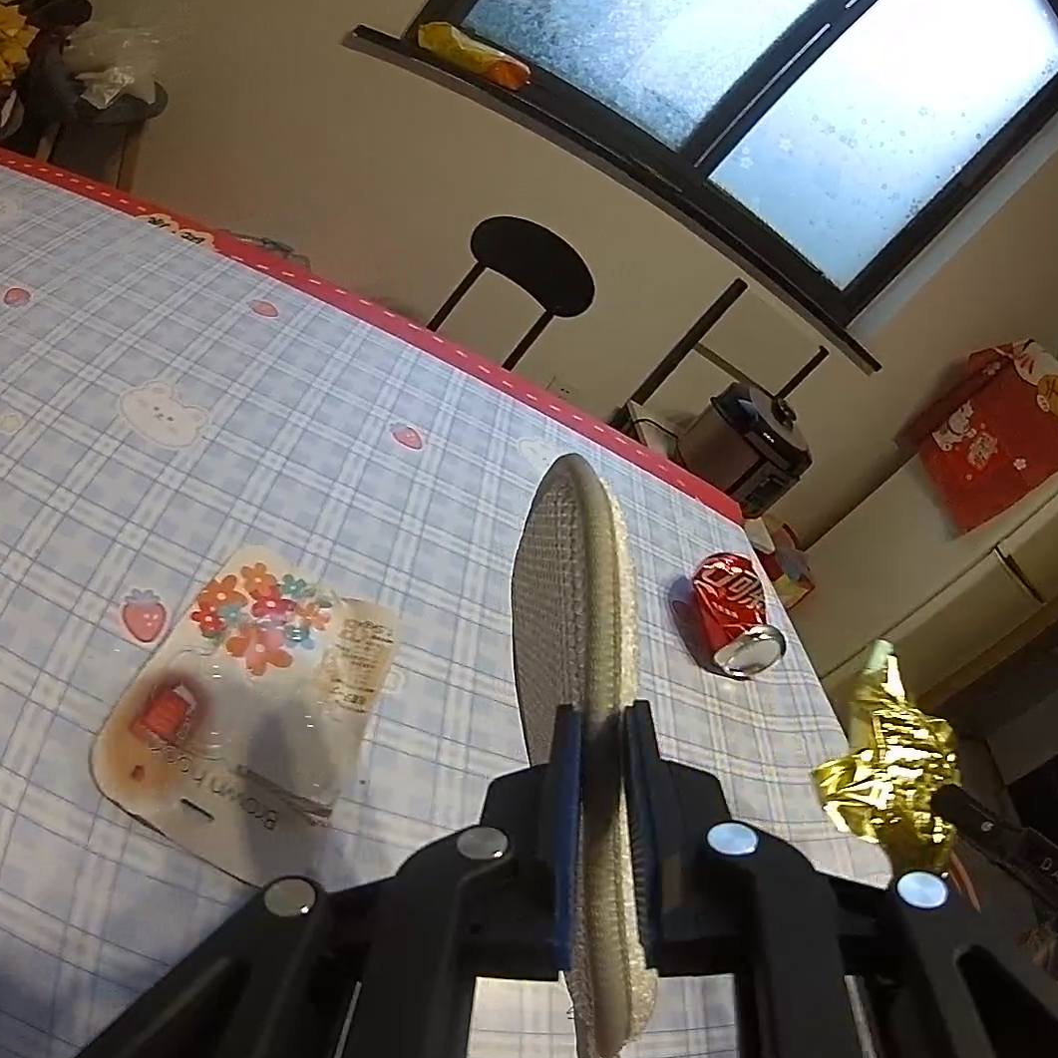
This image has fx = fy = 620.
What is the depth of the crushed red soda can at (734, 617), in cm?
52.2
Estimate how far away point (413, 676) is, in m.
0.326
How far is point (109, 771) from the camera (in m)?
0.188
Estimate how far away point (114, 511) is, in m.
0.256
